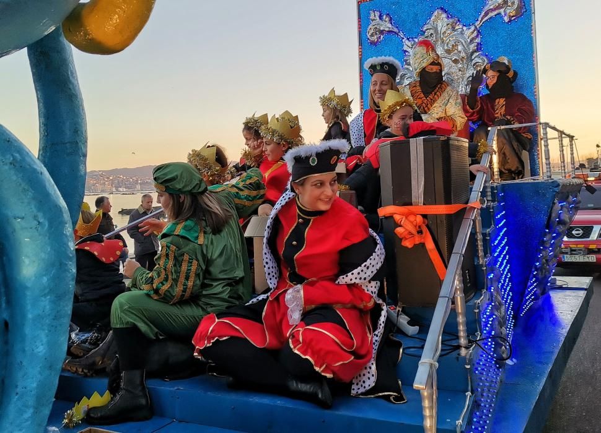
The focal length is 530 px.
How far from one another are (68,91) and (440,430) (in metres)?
2.09

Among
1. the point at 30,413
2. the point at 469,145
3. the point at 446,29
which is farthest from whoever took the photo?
the point at 446,29

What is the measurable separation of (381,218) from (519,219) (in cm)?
123

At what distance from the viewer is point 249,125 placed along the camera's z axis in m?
5.11

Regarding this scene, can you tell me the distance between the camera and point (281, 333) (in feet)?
10.1

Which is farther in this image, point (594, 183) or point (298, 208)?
point (594, 183)

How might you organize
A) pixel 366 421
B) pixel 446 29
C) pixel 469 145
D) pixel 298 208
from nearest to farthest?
pixel 366 421, pixel 298 208, pixel 469 145, pixel 446 29

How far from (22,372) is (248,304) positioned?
7.20 ft

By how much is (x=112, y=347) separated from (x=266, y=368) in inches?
52.2

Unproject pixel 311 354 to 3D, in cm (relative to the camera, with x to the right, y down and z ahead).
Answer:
(6, 71, 271)

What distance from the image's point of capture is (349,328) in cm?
282

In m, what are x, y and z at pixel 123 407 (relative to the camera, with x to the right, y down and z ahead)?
(-1.04, 1.13, 3.11)

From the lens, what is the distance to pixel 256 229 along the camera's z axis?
13.9ft

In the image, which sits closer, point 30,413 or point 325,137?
point 30,413

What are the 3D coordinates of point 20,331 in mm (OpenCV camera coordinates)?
(-595, 245, 1121)

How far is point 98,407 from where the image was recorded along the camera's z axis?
10.4 feet

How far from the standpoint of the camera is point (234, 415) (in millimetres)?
2955

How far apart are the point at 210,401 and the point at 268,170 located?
242 cm

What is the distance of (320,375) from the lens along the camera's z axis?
2.80m

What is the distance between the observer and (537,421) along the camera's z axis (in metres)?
2.87

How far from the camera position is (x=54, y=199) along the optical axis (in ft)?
3.72

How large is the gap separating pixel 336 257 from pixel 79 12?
6.90ft

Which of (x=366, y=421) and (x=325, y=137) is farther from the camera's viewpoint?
(x=325, y=137)
